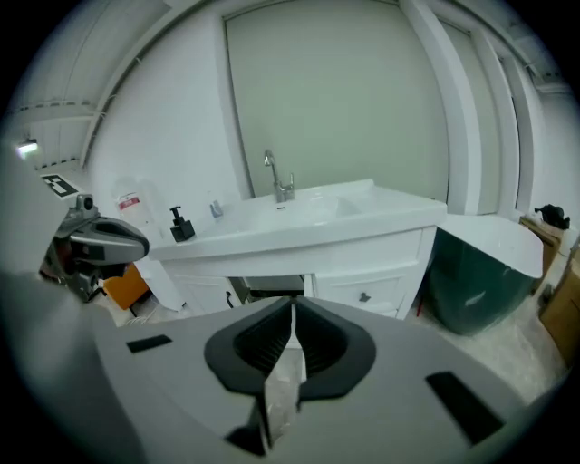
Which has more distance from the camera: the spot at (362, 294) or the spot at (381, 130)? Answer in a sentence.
It's the spot at (381, 130).
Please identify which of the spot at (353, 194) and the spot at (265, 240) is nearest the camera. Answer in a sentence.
The closer one is the spot at (265, 240).
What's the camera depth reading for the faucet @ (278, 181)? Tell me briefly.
Maybe 69 cm.
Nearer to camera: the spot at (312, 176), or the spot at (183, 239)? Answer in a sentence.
That would be the spot at (183, 239).
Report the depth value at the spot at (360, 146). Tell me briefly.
Approximately 73 cm.
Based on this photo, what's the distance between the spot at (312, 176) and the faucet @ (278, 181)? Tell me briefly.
Straight line: 28 cm.
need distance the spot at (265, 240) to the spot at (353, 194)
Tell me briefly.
Around 53 cm.
